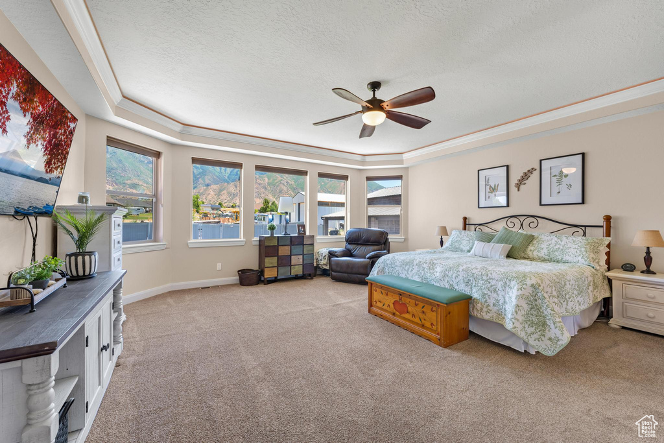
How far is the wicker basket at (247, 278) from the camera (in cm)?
504.3
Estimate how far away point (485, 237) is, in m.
4.305
